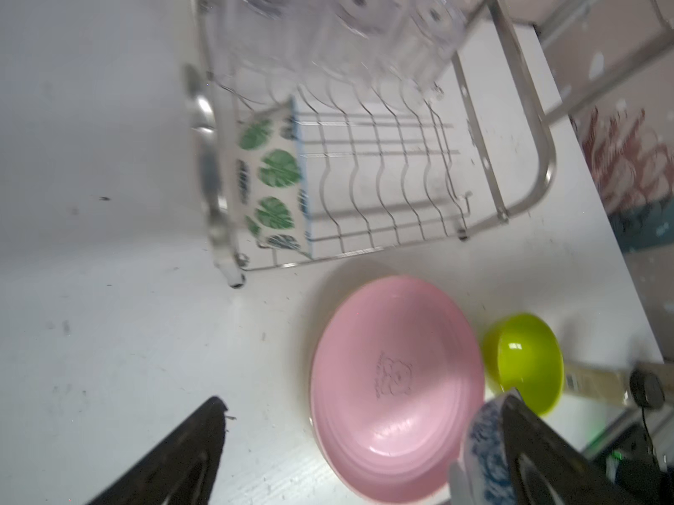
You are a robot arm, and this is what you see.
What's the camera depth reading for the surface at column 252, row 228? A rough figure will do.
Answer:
214 mm.
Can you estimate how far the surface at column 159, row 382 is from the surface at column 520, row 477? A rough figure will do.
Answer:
287 mm.
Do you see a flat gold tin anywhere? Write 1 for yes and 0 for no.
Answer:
0
